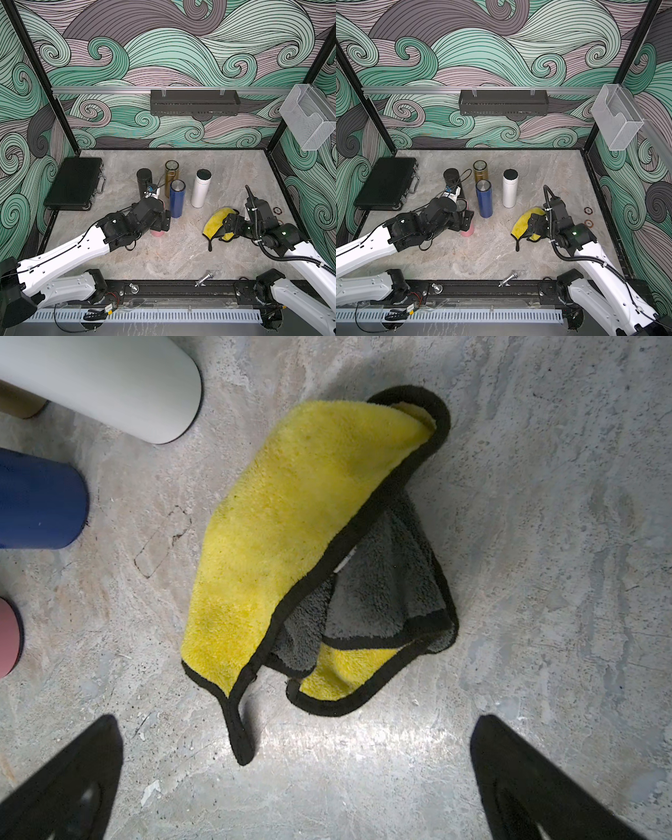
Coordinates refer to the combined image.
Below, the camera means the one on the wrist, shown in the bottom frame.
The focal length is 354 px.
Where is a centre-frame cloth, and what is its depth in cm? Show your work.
Pixel: (270, 529)
Edge pixels: (310, 401), (322, 715)
Span in pixels = √((322 − 310)² + (715 − 401)²) = 314 px
Actual span ≈ 14.9 cm
Distance = focal length × actual span ÷ span in pixels = 354 × 14.9 ÷ 314 = 16.8 cm
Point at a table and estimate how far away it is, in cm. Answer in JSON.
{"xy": [596, 442], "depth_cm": 17.7}
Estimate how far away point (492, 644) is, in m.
0.187
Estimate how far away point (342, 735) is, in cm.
21.0
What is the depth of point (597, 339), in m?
0.178
